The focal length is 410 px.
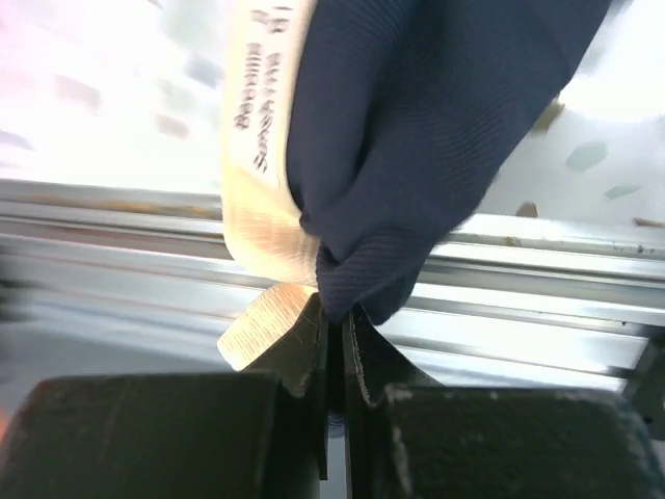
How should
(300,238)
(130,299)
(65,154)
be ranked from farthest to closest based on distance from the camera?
(130,299)
(65,154)
(300,238)

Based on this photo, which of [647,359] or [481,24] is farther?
[647,359]

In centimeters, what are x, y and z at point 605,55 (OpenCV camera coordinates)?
(9.7, -7.3, 14.7)

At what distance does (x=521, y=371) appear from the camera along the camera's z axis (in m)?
0.232

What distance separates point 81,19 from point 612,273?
28.0 centimetres

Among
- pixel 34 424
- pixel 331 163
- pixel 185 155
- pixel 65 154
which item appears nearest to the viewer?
pixel 34 424

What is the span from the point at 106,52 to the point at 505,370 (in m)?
0.271

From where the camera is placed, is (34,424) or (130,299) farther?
(130,299)

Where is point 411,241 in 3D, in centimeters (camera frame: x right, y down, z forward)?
(1.9, -0.4, 11.1)

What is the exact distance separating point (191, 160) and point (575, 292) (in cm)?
20.9

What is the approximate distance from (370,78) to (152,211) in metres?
0.188

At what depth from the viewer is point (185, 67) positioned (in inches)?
7.59

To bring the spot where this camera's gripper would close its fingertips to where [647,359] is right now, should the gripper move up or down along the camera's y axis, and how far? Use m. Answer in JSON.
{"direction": "down", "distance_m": 0.033}

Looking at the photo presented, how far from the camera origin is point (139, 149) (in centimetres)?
22.5

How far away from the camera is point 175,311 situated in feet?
0.943

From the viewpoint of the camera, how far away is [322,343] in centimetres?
9.7

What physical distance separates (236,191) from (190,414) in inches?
4.19

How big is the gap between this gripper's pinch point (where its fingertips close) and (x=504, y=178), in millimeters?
96

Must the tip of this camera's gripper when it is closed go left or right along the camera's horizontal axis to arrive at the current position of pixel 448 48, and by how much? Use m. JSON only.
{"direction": "right", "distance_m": 0.031}

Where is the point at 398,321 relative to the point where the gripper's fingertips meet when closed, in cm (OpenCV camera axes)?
(3.5, 2.0, 8.9)

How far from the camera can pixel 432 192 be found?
10.8 cm

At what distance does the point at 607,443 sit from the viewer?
31mm

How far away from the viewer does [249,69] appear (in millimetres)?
115

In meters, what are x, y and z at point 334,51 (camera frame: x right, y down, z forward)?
(-0.002, -0.052, 0.103)

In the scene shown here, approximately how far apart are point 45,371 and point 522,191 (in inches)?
17.48

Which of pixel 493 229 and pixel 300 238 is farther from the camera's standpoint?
pixel 493 229

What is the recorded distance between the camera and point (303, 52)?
10.6cm
